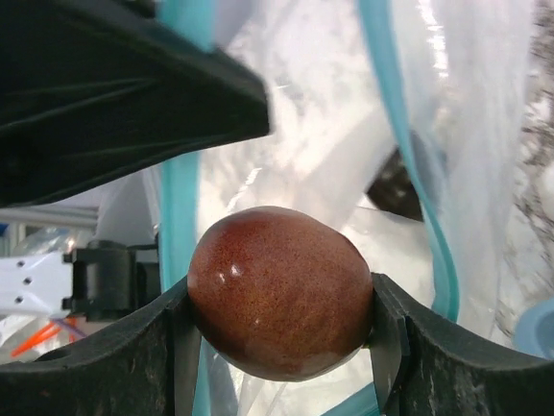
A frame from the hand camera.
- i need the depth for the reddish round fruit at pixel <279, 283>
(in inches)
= 4.1
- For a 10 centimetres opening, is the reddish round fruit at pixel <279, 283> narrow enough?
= yes
